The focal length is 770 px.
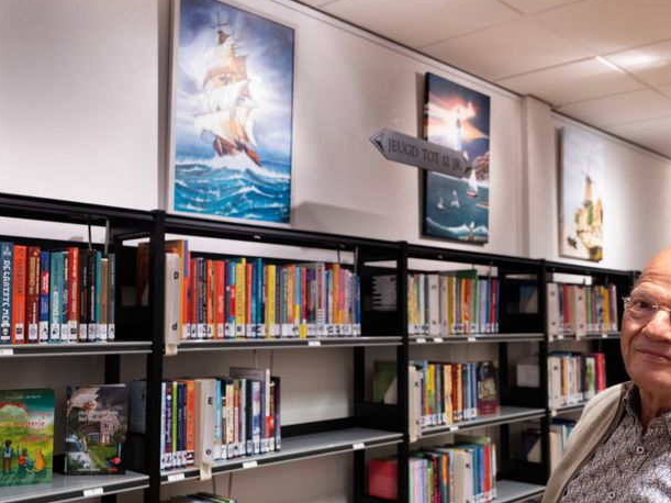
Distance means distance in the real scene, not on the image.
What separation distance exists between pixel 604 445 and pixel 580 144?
14.2 ft

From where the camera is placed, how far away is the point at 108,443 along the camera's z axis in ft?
8.16

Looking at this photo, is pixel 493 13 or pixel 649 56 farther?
pixel 649 56

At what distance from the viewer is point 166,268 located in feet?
8.35

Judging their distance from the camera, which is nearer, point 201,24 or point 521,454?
point 201,24

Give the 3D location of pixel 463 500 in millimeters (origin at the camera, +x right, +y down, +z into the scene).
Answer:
(632, 1228, 3884)

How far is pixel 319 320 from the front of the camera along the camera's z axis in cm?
323

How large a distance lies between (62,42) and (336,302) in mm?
1511

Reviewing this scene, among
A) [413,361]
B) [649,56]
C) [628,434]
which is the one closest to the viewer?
[628,434]

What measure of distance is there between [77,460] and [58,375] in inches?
13.5

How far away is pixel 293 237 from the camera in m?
3.08

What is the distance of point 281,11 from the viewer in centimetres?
359

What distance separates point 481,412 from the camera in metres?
4.22

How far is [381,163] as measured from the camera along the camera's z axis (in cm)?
412

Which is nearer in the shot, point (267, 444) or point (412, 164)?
point (267, 444)

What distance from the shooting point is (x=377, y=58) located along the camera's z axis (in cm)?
412

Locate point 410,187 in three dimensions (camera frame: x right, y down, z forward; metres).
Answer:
(0.41, -0.36, 4.32)

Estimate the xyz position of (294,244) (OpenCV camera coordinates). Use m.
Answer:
(-0.17, -0.03, 3.15)

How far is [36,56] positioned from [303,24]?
144 centimetres

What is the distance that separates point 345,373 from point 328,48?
161cm

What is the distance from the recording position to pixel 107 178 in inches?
112

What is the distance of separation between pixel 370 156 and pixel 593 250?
258 centimetres

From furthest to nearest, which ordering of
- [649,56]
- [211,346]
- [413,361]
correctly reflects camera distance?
[649,56] > [413,361] > [211,346]
